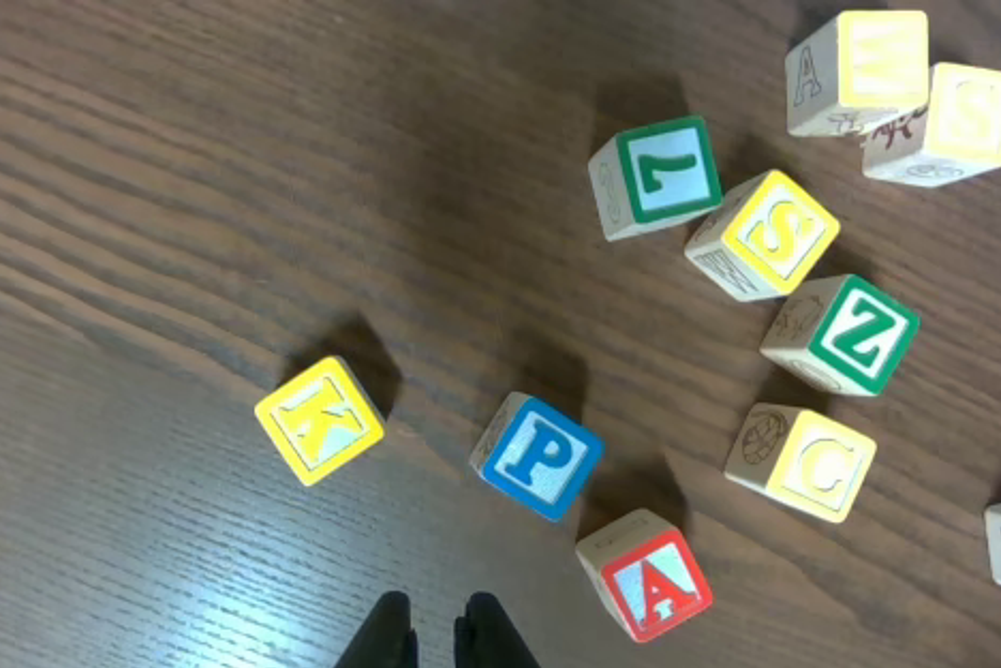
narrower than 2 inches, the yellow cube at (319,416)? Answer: yes
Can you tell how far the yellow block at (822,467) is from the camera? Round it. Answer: Measured from the camera, the yellow block at (822,467) is 9 inches away.
